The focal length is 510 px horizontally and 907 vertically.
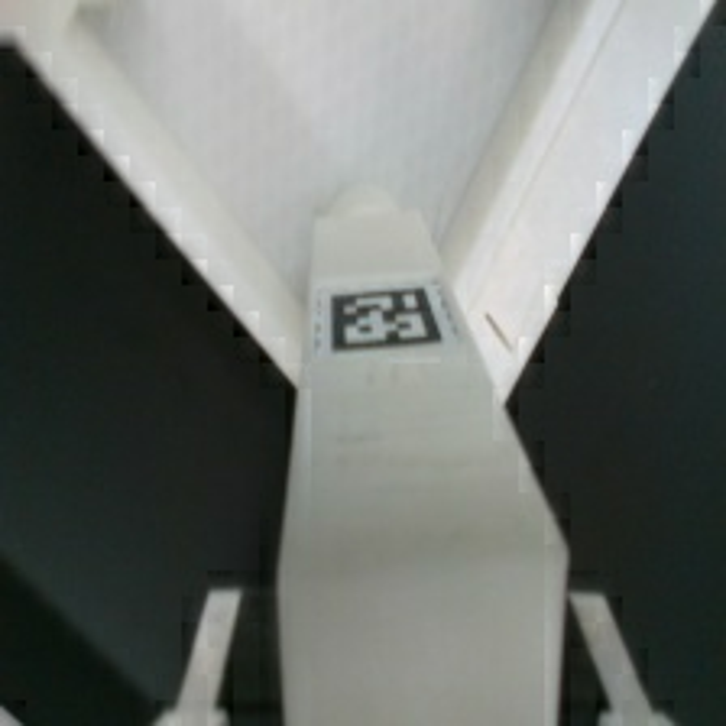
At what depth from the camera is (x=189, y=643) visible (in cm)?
20.2

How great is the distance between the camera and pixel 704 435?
202mm

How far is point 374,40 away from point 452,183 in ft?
0.121

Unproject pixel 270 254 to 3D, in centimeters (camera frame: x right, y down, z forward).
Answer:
(-3.3, -2.0, 17.3)

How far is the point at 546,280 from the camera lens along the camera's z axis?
0.510 feet

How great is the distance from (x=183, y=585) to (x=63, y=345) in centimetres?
6.5

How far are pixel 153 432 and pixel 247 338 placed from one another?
3.9 centimetres

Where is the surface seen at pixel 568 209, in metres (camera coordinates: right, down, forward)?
(0.059, -0.025, 0.152)

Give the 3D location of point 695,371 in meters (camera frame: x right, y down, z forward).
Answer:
(0.125, 0.003, 0.197)

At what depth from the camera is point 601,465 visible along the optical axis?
201mm

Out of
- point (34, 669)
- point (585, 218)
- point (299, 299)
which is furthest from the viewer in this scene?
point (34, 669)

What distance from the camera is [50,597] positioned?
0.193 meters

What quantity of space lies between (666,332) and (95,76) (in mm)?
197

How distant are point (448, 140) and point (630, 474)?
0.107 meters

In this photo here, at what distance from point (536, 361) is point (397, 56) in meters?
0.081

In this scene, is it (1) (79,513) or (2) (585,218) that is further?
(1) (79,513)

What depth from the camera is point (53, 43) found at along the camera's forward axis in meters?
0.131

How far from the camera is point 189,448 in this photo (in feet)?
0.612

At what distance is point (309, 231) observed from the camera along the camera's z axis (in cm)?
17.2

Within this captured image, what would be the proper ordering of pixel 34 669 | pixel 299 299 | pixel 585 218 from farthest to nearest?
1. pixel 34 669
2. pixel 299 299
3. pixel 585 218

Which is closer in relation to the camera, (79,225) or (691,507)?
(79,225)

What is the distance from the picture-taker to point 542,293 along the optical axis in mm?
156
